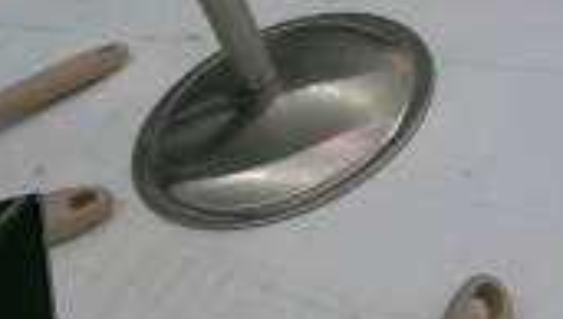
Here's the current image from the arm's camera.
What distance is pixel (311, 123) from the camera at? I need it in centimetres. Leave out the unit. 30.6
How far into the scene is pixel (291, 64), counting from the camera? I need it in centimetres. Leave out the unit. 34.1
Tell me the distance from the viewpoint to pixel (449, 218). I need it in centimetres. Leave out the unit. 25.4
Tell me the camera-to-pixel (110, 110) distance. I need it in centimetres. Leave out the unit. 40.0
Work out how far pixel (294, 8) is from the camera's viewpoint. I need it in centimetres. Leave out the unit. 40.7
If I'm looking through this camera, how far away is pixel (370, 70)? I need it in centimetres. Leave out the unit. 32.1
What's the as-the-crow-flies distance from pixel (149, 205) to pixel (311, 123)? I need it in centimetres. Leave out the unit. 8.0
